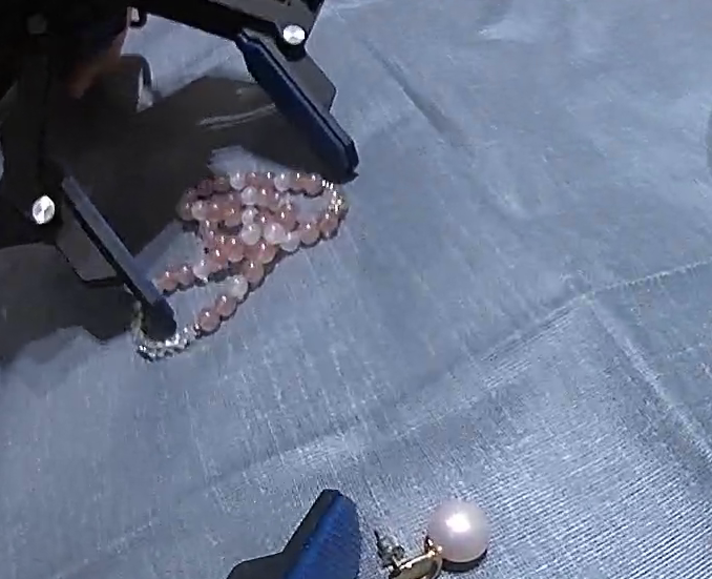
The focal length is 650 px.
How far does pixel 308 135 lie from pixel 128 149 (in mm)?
85

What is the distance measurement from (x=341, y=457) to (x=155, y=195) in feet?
0.40

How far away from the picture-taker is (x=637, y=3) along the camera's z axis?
280mm

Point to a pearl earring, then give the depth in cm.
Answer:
(445, 541), 11.5 cm

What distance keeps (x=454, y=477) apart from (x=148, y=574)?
0.07 metres

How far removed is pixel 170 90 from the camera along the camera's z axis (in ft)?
0.87

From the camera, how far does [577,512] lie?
0.12 metres

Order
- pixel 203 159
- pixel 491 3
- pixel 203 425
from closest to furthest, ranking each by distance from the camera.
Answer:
pixel 203 425
pixel 203 159
pixel 491 3

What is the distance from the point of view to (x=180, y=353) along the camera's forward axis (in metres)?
0.17

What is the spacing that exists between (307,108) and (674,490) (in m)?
0.15

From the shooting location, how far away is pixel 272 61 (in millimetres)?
195

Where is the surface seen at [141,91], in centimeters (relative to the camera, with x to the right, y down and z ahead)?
(-10.1, -8.7, 27.0)

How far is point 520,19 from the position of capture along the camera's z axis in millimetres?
271

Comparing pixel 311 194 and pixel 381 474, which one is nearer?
pixel 381 474

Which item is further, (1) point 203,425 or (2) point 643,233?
(2) point 643,233

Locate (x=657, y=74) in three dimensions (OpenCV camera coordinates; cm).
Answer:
(11.6, -9.0, 22.9)

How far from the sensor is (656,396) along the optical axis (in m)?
0.13

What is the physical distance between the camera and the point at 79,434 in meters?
0.15
